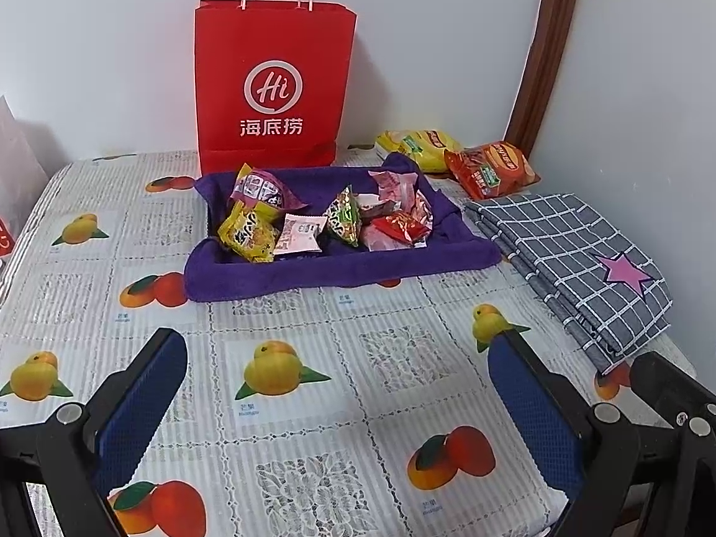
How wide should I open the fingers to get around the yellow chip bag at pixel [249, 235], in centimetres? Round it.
Measured across, the yellow chip bag at pixel [249, 235] comes to 7 cm.
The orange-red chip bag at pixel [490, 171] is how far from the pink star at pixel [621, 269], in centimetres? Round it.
The pink star at pixel [621, 269] and the orange-red chip bag at pixel [490, 171] are 29 cm apart.
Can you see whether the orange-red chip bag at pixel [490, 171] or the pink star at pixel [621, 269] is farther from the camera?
In terms of distance to the camera, between the orange-red chip bag at pixel [490, 171] and the pink star at pixel [621, 269] the larger belongs to the orange-red chip bag.
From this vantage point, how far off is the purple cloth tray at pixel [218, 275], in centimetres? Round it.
Along the camera's viewing axis, the purple cloth tray at pixel [218, 275] is 38 cm out.
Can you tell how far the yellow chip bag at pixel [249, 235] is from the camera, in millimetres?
From where the picture was taken, the yellow chip bag at pixel [249, 235] is about 418 mm away.
